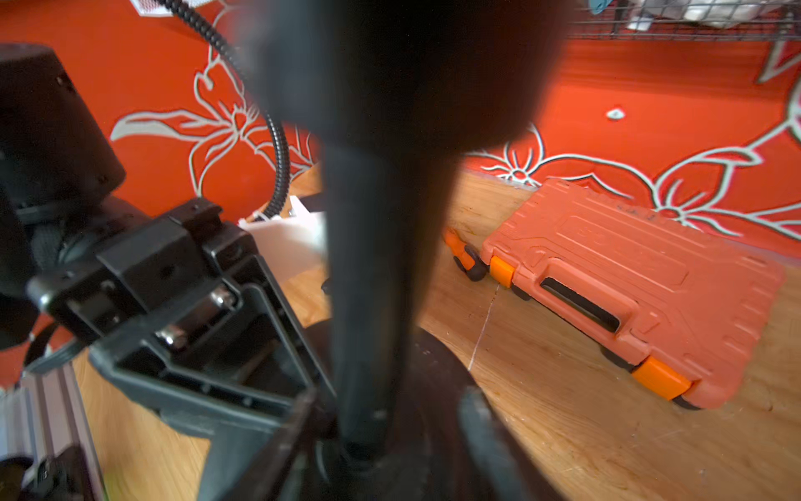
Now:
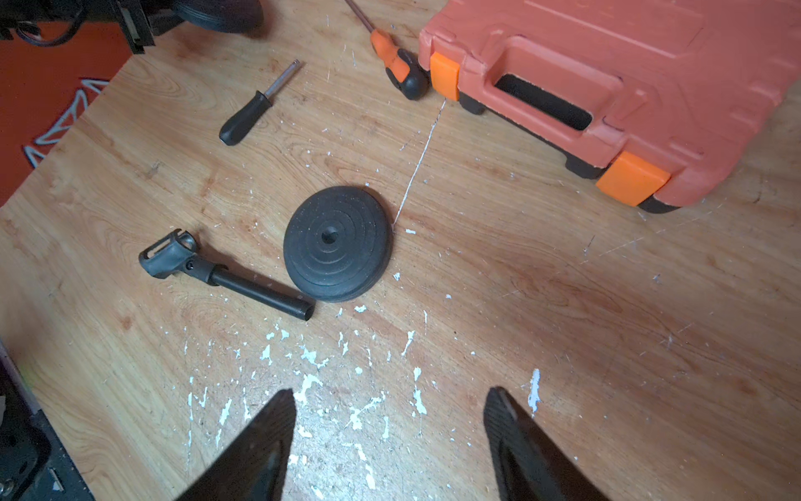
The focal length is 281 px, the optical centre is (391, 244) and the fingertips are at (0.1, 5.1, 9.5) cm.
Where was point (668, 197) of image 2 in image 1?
[694, 400]
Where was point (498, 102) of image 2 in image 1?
[546, 299]
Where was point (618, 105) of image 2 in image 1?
[640, 322]
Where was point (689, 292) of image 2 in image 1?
[736, 492]
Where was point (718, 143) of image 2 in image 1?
[722, 364]
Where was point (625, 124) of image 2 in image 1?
[648, 337]
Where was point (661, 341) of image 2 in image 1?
out of view
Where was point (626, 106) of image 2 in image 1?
[645, 323]
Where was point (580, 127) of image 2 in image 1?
[612, 329]
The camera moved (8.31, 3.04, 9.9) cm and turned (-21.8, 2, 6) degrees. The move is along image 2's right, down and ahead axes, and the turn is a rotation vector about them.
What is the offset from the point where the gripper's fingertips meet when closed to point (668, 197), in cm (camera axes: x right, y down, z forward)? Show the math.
In image 1: (694, 400)
Lens distortion: small, but non-square pixels can throw off triangulation
Depth: about 20.7 cm
Right of the camera: about 20.5 cm
Down from the camera: about -3.2 cm
From the fingertips = (right, down, depth) - fingertips = (20.5, -3.2, 20.7) - (0.1, 5.1, 9.5) = (20.4, -8.3, 11.2) cm
If I closed now, would that point be between the fingertips? no
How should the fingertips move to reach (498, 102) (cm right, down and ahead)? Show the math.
In image 1: (546, 299)
Lens distortion: small, but non-square pixels can throw off triangulation
Depth: about 25.9 cm
Right of the camera: about 9.9 cm
Down from the camera: about -12.2 cm
From the fingertips = (right, down, depth) - fingertips = (9.9, -12.2, 25.9) - (0.1, 5.1, 9.5) = (9.8, -17.3, 16.4) cm
If I closed now, would that point be between the fingertips? no
